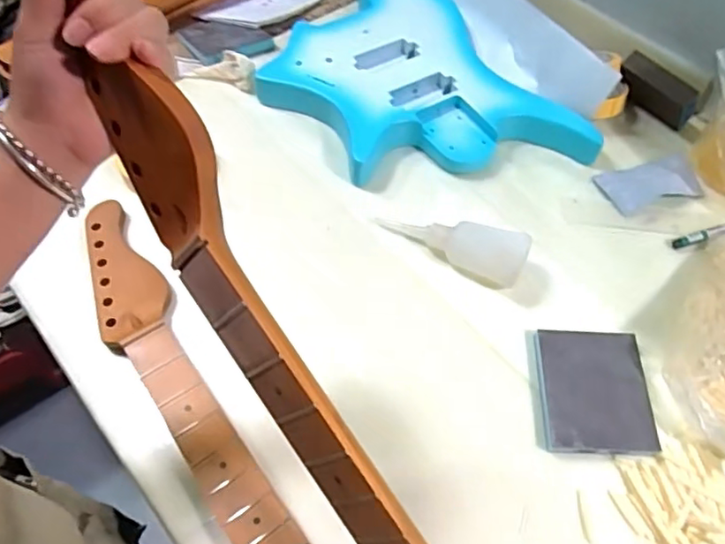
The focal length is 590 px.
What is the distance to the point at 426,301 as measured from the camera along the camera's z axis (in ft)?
1.97

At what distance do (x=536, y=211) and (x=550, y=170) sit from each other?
0.07 m

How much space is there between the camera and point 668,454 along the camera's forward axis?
50.2cm

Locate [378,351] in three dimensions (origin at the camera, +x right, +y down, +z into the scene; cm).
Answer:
(1.7, 8.0, 57.1)

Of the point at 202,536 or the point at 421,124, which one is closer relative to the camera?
the point at 202,536

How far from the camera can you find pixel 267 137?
0.77 m

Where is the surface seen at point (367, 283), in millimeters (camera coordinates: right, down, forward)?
(7, 13, 625)

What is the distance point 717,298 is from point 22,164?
58.8cm

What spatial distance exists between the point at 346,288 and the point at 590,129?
0.34 m

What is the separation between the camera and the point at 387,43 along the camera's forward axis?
0.78m

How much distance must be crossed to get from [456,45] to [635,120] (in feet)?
0.83

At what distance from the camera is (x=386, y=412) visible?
1.737 ft

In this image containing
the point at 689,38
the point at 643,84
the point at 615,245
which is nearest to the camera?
the point at 615,245

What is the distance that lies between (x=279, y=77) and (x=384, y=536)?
22.68 inches

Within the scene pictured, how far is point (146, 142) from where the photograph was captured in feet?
1.08

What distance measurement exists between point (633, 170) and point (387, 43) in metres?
0.35

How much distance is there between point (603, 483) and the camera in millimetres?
489

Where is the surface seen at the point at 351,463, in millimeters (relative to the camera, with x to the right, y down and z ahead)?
(-5, 105, 314)

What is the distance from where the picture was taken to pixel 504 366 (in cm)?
55.0

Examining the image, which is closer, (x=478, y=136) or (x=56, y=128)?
(x=56, y=128)

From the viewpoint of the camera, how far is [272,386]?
1.079 feet

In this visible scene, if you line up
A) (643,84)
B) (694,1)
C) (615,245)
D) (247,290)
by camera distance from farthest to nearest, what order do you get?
(694,1)
(643,84)
(615,245)
(247,290)

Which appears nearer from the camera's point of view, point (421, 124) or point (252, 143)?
point (421, 124)
